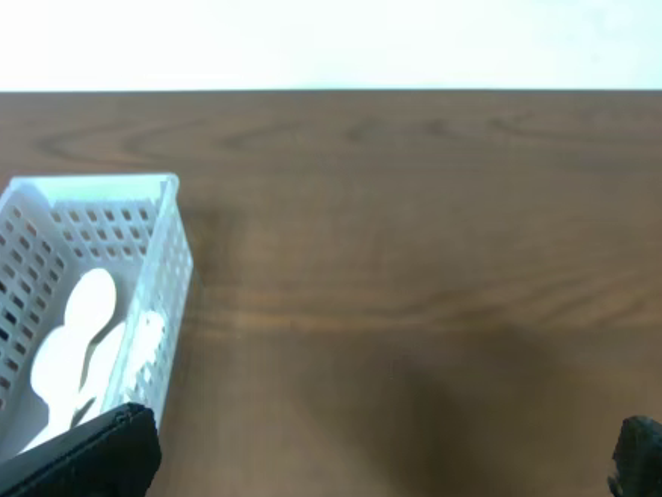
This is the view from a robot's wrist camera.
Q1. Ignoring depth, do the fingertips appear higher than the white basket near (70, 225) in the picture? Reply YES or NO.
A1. NO

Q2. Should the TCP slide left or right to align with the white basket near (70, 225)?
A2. left

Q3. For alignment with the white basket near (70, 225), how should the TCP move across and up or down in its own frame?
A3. 24.9 cm left, 5.7 cm down

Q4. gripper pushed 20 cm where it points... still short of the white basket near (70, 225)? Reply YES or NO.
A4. YES

